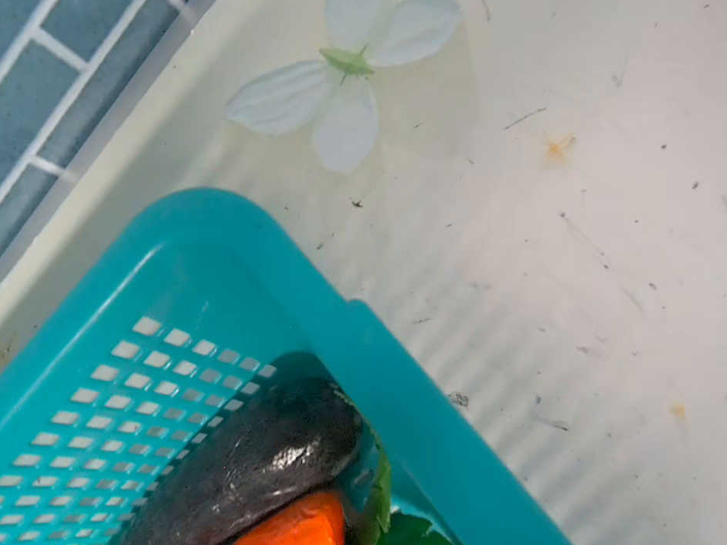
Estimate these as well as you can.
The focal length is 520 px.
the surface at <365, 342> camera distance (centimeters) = 12.3
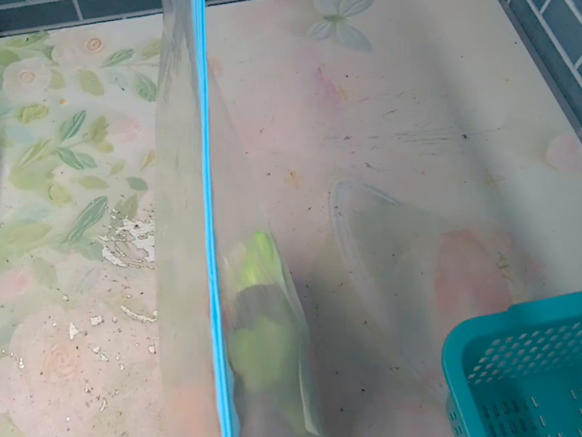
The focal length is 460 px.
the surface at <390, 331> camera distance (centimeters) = 45.4
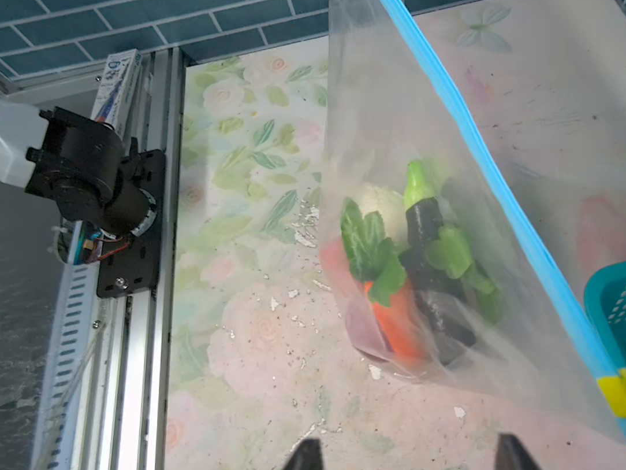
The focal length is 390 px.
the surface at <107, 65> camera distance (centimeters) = 72.1
